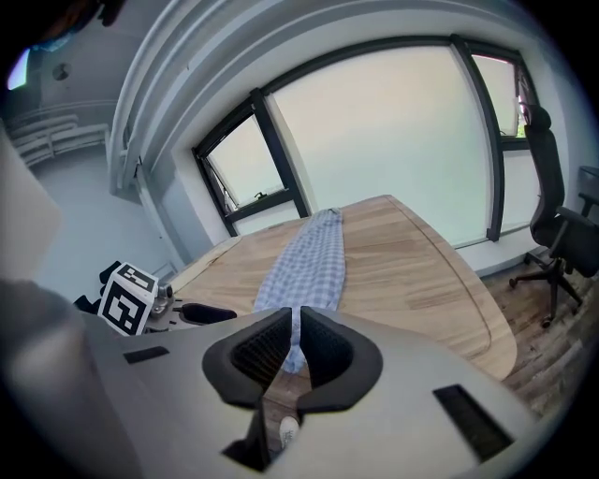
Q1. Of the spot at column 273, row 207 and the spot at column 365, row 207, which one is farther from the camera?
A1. Between the spot at column 365, row 207 and the spot at column 273, row 207, the more distant from the lens is the spot at column 273, row 207.

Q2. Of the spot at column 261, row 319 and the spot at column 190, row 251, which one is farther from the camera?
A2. Between the spot at column 190, row 251 and the spot at column 261, row 319, the more distant from the lens is the spot at column 190, row 251.

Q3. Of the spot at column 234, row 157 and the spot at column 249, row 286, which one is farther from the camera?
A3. Between the spot at column 249, row 286 and the spot at column 234, row 157, the more distant from the lens is the spot at column 234, row 157.

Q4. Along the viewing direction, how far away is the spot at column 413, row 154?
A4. The z-distance from the camera to the spot at column 413, row 154 is 75.4 cm.

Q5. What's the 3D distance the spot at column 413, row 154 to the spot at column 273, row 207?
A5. The distance from the spot at column 413, row 154 to the spot at column 273, row 207 is 119.5 cm.

